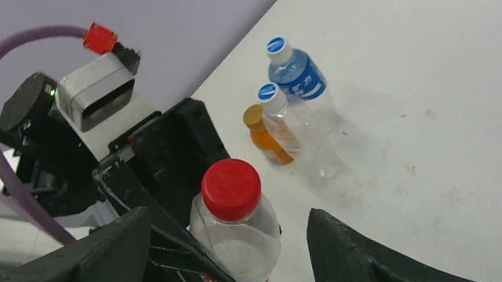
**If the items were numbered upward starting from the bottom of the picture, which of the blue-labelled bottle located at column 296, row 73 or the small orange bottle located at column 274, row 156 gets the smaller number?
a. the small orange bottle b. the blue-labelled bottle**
a

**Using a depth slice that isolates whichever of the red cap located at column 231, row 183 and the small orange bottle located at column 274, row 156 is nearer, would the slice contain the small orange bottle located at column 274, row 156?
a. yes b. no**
b

